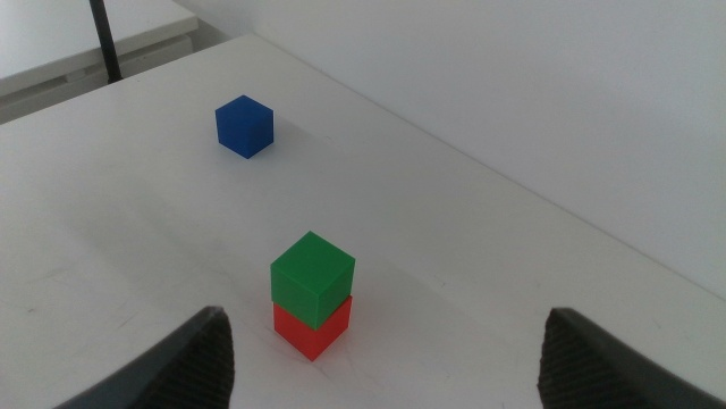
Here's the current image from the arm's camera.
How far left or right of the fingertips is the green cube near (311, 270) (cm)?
5 centimeters left, approximately.
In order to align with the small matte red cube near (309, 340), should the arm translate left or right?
Should be left.
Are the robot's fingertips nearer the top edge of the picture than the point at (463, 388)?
Yes.
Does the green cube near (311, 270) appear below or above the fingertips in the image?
In the image, the green cube near (311, 270) is above the fingertips.
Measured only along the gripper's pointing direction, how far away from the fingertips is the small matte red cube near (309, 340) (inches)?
It's 11 inches.
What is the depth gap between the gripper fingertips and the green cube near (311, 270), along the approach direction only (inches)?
It's 11 inches.
